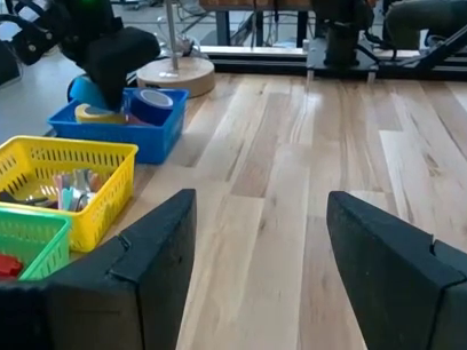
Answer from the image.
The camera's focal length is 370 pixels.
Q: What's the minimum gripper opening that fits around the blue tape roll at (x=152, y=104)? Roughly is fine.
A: It measures about 2 inches.
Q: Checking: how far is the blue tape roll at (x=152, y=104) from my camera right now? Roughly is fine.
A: 18 inches.
